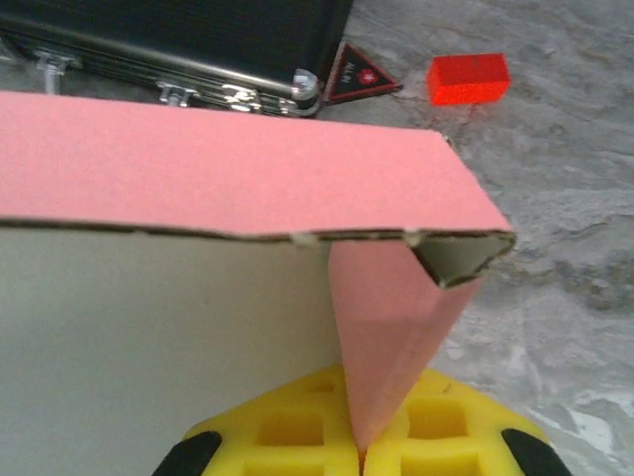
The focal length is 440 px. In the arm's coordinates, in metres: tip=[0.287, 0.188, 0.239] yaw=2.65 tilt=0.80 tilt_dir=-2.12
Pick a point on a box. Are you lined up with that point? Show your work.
Box: pixel (218, 170)
Going straight down, the gripper lands at: (340, 380)
Error right in the picture ≈ -0.021 m
Error up in the picture ≈ 0.026 m
Picture right, in the arm's axes = (cos(yaw), sin(yaw)) = (cos(2.65), sin(2.65)) = (-0.882, 0.472)
Picture up, in the arm's axes = (-sin(yaw), cos(yaw)) = (-0.472, -0.882)
Move = error right · picture right + error up · picture up = -0.021 · (-0.882, 0.472) + 0.026 · (-0.472, -0.882) = (0.006, -0.033) m
New position = tip + move = (0.287, 0.188) + (0.006, -0.033) = (0.293, 0.155) m
Length of the move = √(0.006² + (-0.033)²) = 0.034 m
Lined up (within 0.02 m)? 0.034 ≥ 0.02, so no
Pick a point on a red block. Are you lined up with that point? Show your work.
Red block: pixel (468, 77)
Going straight down, the gripper lands at: (340, 380)
Error right in the picture ≈ 0.103 m
Error up in the picture ≈ 0.225 m
Picture right, in the arm's axes = (cos(yaw), sin(yaw)) = (cos(2.65), sin(2.65)) = (-0.882, 0.472)
Picture up, in the arm's axes = (-sin(yaw), cos(yaw)) = (-0.472, -0.882)
Move = error right · picture right + error up · picture up = 0.103 · (-0.882, 0.472) + 0.225 · (-0.472, -0.882) = (-0.197, -0.150) m
New position = tip + move = (0.287, 0.188) + (-0.197, -0.150) = (0.090, 0.038) m
Length of the move = √((-0.197)² + (-0.150)²) = 0.248 m
Lined up (within 0.02 m)? 0.248 ≥ 0.02, so no
